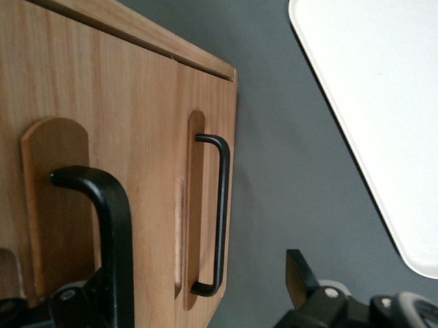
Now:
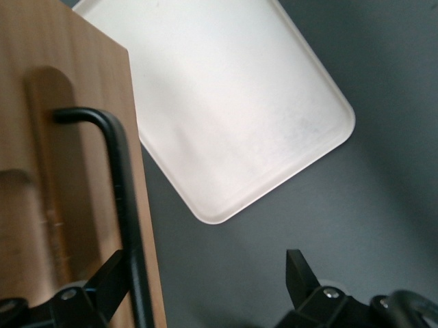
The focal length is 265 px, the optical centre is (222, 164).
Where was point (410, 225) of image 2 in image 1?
out of view
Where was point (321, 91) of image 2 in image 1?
out of view
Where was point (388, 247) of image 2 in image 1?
out of view
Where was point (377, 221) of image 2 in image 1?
out of view
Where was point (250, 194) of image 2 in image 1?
out of view
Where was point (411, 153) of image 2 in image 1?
out of view
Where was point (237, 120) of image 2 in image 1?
out of view
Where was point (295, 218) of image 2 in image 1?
out of view
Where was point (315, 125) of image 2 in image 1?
out of view
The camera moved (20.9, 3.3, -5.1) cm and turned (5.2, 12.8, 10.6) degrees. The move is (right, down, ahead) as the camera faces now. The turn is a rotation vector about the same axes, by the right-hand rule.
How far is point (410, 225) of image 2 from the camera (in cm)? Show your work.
Same point in image 1: out of view, so can't triangulate
Estimated depth ≈ 38.4 cm
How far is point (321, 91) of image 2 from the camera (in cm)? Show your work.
Same point in image 1: out of view, so can't triangulate
Estimated depth ≈ 37.1 cm
